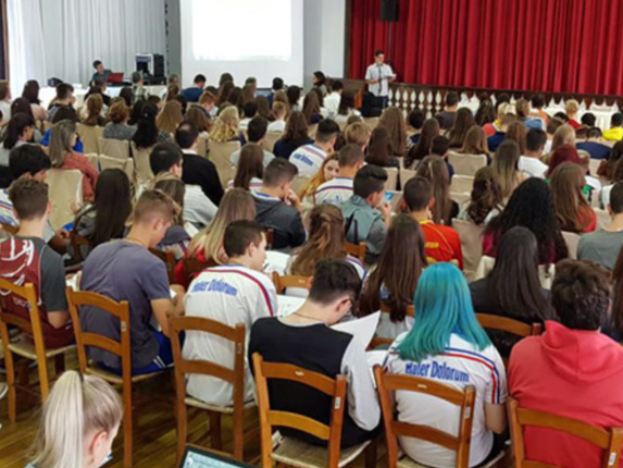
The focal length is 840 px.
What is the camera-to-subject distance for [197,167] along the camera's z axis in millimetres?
6350

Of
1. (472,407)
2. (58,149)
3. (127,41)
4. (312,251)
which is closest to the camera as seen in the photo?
(472,407)

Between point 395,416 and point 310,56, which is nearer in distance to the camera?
point 395,416

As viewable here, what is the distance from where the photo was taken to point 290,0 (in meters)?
15.8

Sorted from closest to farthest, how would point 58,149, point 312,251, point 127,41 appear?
point 312,251 < point 58,149 < point 127,41

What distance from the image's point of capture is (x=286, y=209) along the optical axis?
5026mm

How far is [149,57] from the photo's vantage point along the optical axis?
49.1ft

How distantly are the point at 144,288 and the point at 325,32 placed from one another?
43.2ft

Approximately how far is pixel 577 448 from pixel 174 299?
1.97 meters

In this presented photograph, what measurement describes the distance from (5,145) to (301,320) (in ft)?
15.9

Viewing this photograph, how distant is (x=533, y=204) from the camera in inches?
165

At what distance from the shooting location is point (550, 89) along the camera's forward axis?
47.5 ft

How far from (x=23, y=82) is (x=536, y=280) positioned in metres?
12.3

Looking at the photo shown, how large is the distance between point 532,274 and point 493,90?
12.0m

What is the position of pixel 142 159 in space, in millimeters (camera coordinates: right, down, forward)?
(-1469, -653, 7417)

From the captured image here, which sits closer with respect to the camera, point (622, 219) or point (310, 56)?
point (622, 219)

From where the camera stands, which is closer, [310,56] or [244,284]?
[244,284]

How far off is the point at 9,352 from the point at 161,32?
1373cm

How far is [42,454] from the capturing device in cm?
196

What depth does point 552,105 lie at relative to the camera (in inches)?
550

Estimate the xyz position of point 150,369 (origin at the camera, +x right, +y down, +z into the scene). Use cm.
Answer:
(-73, 61, 386)

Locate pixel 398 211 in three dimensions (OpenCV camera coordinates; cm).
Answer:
(54, -14, 516)

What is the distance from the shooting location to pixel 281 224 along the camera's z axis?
5009mm
